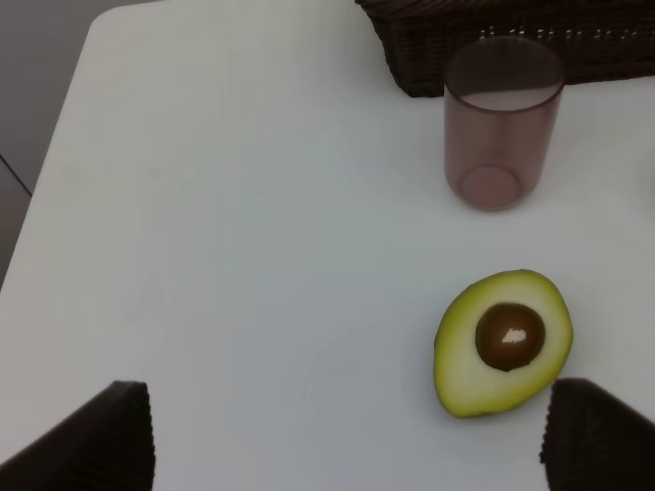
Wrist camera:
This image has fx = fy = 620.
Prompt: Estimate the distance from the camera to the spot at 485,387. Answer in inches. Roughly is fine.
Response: 13in

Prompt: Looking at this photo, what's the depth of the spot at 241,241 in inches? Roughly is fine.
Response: 17in

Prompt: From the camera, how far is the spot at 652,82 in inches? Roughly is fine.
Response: 19in

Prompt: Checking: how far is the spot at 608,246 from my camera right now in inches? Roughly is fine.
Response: 16in

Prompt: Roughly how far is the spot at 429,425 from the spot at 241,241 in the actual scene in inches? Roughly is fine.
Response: 7in

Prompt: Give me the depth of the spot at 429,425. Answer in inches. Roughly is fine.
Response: 14in

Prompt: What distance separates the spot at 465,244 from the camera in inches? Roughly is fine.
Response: 16in

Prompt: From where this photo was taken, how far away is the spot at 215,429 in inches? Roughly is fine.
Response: 14in

